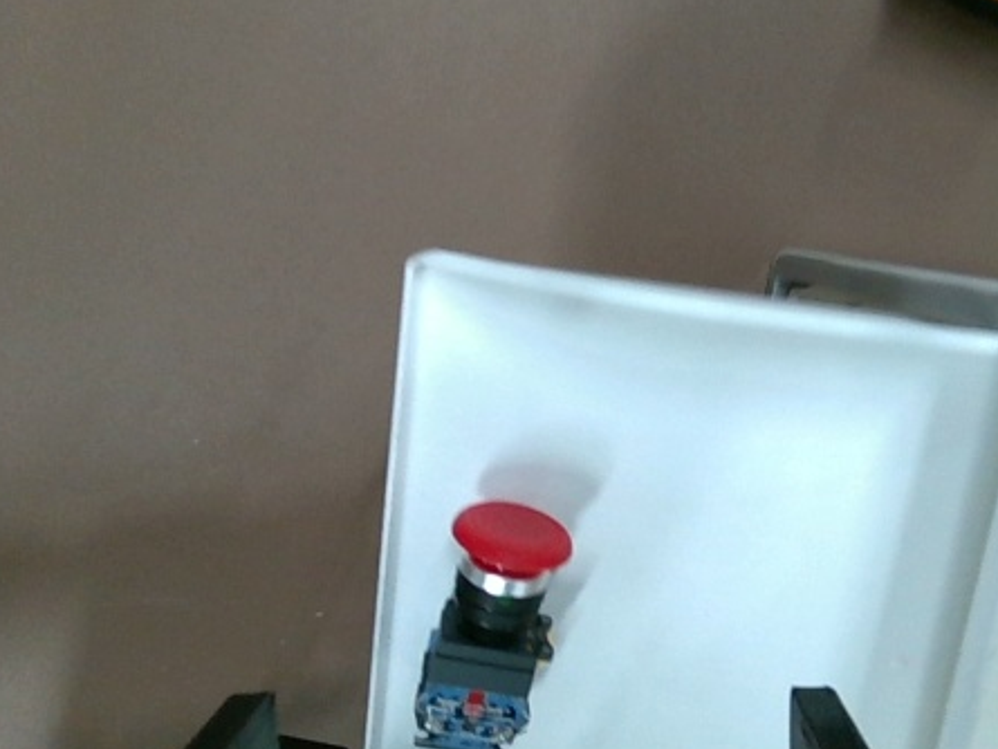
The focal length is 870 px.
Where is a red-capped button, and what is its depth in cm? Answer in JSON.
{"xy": [512, 541], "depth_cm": 26.5}
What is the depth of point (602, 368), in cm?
26.9
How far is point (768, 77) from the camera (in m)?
0.408
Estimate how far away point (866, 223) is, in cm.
43.1
